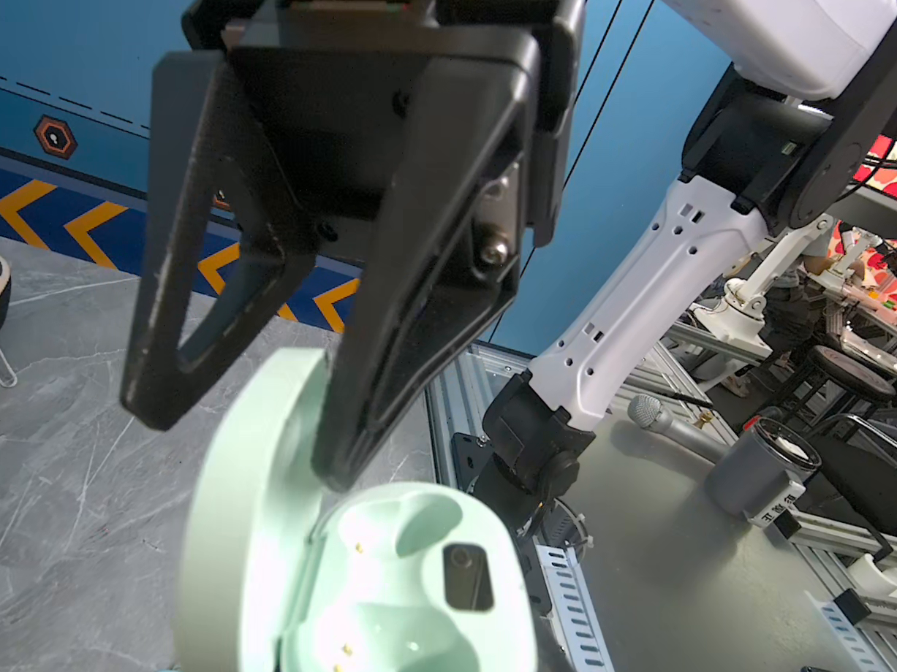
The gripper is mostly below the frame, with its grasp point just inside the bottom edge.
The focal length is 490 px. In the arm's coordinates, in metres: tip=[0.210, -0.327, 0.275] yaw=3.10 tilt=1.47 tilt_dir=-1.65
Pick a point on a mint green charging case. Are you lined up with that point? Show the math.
Mint green charging case: at (311, 599)
Going straight down, the gripper lands at: (404, 641)
Error right in the picture ≈ -0.020 m
Error up in the picture ≈ -0.005 m (as if seen from straight overhead; perspective puts the point's pixel above the landing spot)
Picture right, in the arm's axes = (cos(yaw), sin(yaw)) = (cos(3.10), sin(3.10)) = (-0.999, 0.042)
Picture up, in the arm's axes = (-sin(yaw), cos(yaw)) = (-0.042, -0.999)
Move = error right · picture right + error up · picture up = -0.020 · (-0.999, 0.042) + (-0.005) · (-0.042, -0.999) = (0.020, 0.004) m
New position = tip + move = (0.210, -0.327) + (0.020, 0.004) = (0.230, -0.323) m
Distance to move = √(0.020² + 0.004²) = 0.02040 m
Lined up (within 0.02 m)? 0.02040 ≥ 0.02, so no
